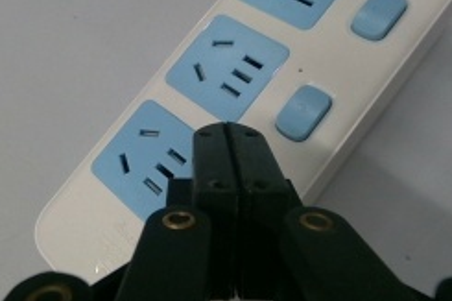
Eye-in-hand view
| physical length of the blue switch | 18 mm |
| the blue switch est. width | 12 mm |
